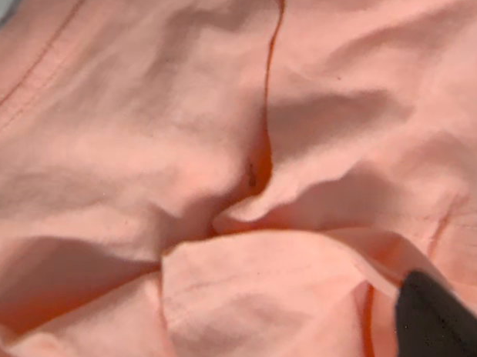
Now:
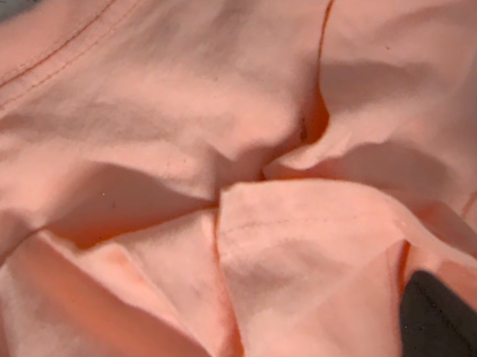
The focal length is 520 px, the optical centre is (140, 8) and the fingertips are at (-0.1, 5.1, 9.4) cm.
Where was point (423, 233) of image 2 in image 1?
[380, 277]
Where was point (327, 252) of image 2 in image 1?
[284, 304]
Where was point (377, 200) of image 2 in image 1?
[331, 246]
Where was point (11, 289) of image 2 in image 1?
out of view
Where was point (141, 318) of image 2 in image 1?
out of view
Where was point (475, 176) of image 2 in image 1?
[445, 201]
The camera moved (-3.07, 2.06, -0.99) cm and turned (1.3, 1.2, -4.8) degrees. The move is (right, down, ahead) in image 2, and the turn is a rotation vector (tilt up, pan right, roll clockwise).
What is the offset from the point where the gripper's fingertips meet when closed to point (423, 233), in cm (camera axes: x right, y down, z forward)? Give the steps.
In image 1: (380, 277)
Lens distortion: small
With the camera's turn undone = (380, 277) rotated by (-1.3, -1.2, 4.8) degrees = (346, 308)
Shift in x = 346 - 423 = -77 px
Pixels from centre = 346 - 140 = 206 px
Depth = (focal length * move right - pixels from centre * move ahead) / shift = (520 * (-3.07) - 206 * (-0.99)) / (-77) = (-1596.4 - (-203.94)) / (-77) = -1392.46 / (-77) = 18.1 cm
Right of the camera: about 9.8 cm
Down from the camera: about 7.4 cm
Offset = (right, down, depth) - fingertips = (9.8, 7.4, 18.1) - (-0.1, 5.1, 9.4) = (9.9, 2.3, 8.7) cm
Between the fingers? no
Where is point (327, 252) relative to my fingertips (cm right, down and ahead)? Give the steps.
In image 1: (284, 304)
Lens distortion: small
With the camera's turn undone = (284, 304) rotated by (-1.3, -1.2, 4.8) degrees = (248, 329)
Shift in x = 248 - 327 = -79 px
Pixels from centre = 248 - 140 = 108 px
Depth = (focal length * move right - pixels from centre * move ahead) / shift = (520 * (-3.07) - 108 * (-0.99)) / (-79) = (-1596.4 - (-106.92)) / (-79) = -1489.48 / (-79) = 18.9 cm
Right of the camera: about 6.8 cm
Down from the camera: about 8.3 cm
Offset = (right, down, depth) - fingertips = (6.8, 8.3, 18.9) - (-0.1, 5.1, 9.4) = (6.9, 3.2, 9.5) cm
Between the fingers? no
